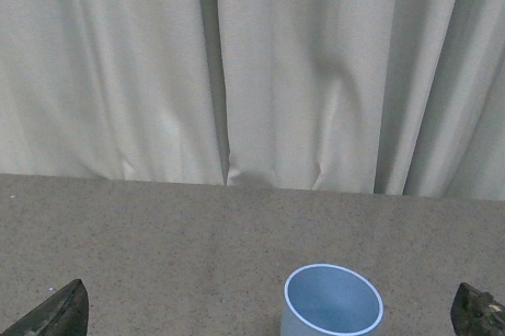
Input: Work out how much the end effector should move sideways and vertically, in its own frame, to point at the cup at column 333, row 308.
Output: 8.5 centimeters to the right, 20.0 centimeters down.
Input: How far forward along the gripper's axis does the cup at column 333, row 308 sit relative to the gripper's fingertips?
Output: 21.9 centimeters.
